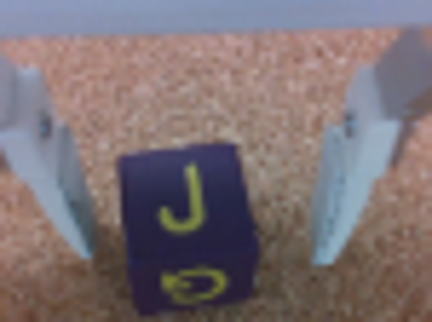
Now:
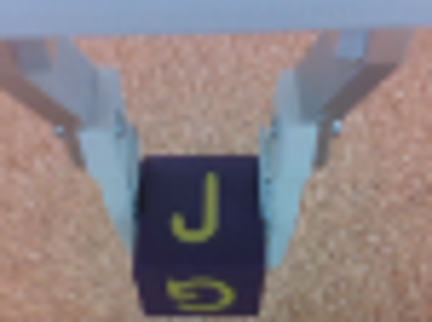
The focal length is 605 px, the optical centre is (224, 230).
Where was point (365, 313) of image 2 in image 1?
out of view
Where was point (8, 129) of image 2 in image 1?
out of view
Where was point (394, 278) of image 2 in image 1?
out of view
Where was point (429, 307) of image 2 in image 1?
out of view
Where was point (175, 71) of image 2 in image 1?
out of view
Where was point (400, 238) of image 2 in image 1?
out of view
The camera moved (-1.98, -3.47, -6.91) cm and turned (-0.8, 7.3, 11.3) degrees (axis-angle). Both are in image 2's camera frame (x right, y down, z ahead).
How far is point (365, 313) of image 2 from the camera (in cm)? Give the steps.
In image 1: out of view, so can't triangulate
Depth ~ 26.5 cm
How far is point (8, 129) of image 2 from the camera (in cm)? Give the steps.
In image 1: out of view, so can't triangulate
Depth ~ 30.8 cm
